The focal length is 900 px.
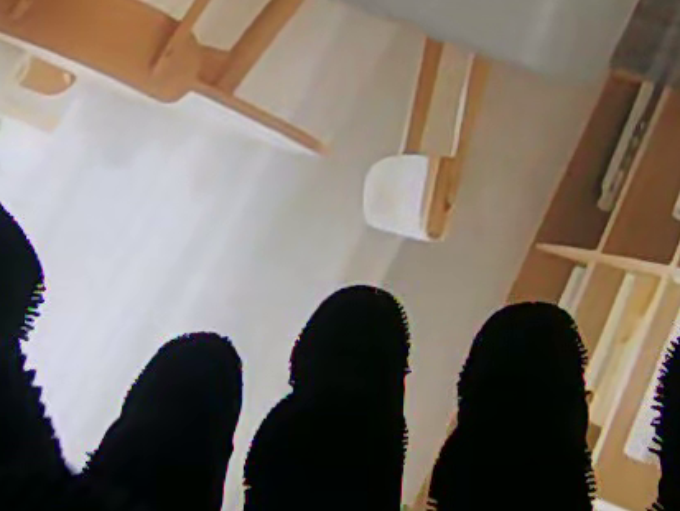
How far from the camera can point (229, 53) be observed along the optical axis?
1.782ft

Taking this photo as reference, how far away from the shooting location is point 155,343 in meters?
0.497

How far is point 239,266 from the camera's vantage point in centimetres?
50.5

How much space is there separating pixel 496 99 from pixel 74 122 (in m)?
0.255

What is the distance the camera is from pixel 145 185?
525mm

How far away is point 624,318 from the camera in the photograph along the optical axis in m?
0.473

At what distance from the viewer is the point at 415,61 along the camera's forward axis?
52.9 cm

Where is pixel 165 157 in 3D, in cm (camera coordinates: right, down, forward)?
(-10.4, -5.9, 52.9)

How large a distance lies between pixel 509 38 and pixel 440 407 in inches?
7.42

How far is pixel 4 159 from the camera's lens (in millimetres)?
542

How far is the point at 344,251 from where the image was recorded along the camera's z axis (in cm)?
50.0

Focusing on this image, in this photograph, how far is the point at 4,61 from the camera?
0.565 m

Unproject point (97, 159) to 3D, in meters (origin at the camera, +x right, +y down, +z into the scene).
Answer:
(-0.147, -0.059, 0.534)

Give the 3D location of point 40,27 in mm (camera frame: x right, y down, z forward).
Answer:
(-197, -150, 570)

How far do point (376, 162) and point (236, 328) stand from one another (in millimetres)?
122
